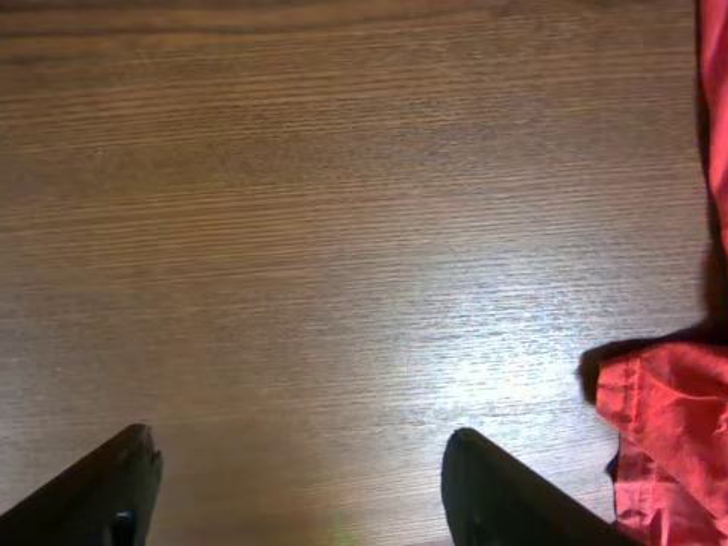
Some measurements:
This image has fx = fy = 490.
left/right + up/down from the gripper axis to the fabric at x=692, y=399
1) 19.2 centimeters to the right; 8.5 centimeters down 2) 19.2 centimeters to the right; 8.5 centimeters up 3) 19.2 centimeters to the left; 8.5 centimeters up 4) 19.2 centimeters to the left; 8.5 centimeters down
1
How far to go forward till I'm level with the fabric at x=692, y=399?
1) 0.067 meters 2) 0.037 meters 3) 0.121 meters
3
